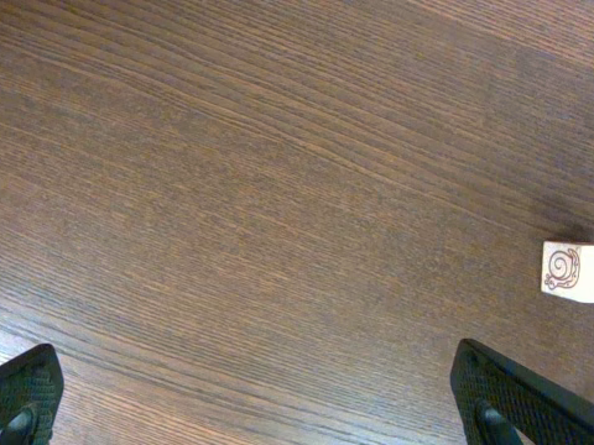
Relative to the camera, the surface at (312, 43) sits at a depth of 9 inches.
The 3D distance between the surface at (587, 147) and the surface at (123, 198) comes to 11 inches.
The straight-line distance between the surface at (331, 163) and the surface at (162, 111) is 4 inches.
